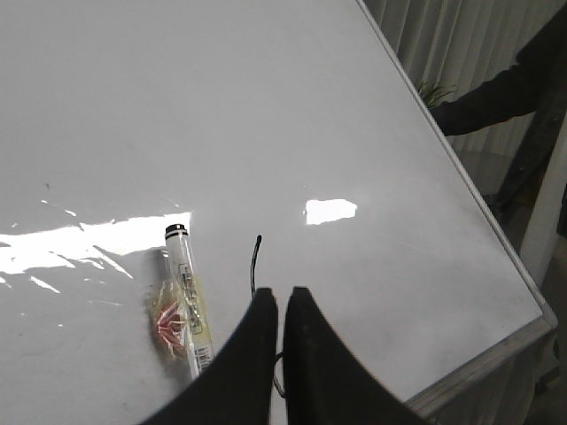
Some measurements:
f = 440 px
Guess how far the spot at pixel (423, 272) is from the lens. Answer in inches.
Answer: Its depth is about 18.6 in.
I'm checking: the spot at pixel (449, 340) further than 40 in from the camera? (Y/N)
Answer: N
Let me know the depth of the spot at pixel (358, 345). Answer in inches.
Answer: Depth: 14.4 in.
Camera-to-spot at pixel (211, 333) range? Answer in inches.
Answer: I'd estimate 11.6 in.
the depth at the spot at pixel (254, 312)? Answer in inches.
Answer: Approximately 3.8 in.
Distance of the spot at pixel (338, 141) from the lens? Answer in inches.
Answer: Maybe 19.9 in.
